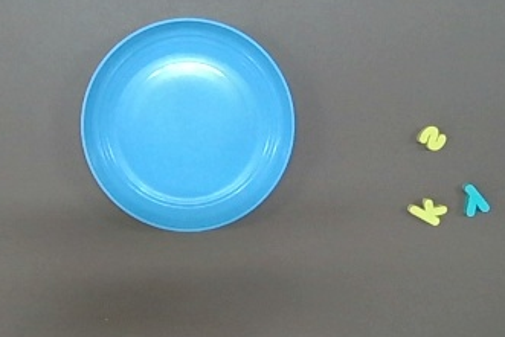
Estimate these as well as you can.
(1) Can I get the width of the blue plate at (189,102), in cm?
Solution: 19.5 cm
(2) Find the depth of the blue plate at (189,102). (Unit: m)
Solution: 0.558 m
